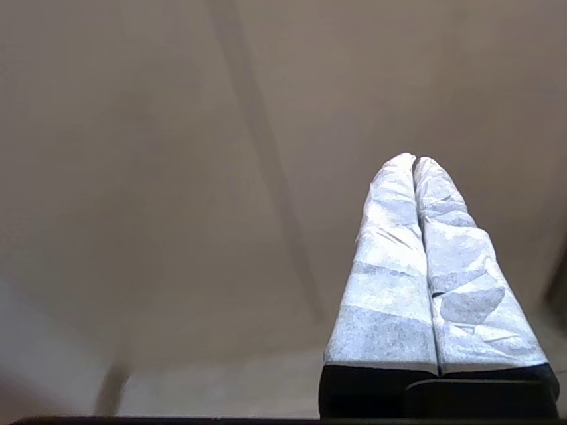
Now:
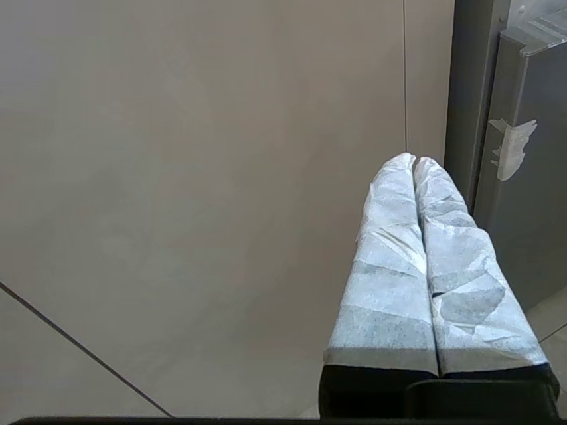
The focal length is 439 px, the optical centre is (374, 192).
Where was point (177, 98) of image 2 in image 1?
[425, 12]
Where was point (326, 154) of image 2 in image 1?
[516, 93]
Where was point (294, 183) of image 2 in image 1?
[481, 113]
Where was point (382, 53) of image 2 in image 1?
out of view
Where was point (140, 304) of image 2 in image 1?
[332, 181]
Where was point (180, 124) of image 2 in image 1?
[419, 35]
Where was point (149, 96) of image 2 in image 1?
[407, 6]
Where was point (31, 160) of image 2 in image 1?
[316, 37]
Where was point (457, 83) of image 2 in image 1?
out of view
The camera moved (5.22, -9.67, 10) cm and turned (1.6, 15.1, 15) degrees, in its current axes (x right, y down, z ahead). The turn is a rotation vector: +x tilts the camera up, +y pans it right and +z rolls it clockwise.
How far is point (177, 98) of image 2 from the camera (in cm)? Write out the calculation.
Same point in image 1: (425, 12)
Lens distortion: small
Without the rotation = (425, 12) rotated by (-1.6, -15.1, -15) degrees = (263, 31)
Parallax in x = 263 - 177 = 86 px
Pixels from centre = 263 - 374 = -111 px
Depth = (focal length * move right - pixels from centre * move ahead) / parallax = (439 * 5.22 - (-111) * 10) / 86 = (2291.58 - (-1110)) / 86 = 3401.58 / 86 = 39.6 cm
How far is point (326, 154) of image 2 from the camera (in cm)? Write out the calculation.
Same point in image 1: (516, 93)
Lens distortion: small
Without the rotation = (516, 93) rotated by (-1.6, -15.1, -15) degrees = (369, 92)
Parallax in y = 92 - 154 = -62 px
Pixels from centre = 92 - 192 = -100 px
Depth = (focal length * move down - pixels from centre * move ahead) / parallax = (439 * (-9.67) - (-100) * 10) / (-62) = (-4245.13 - (-1000)) / (-62) = -3245.13 / (-62) = 52.3 cm
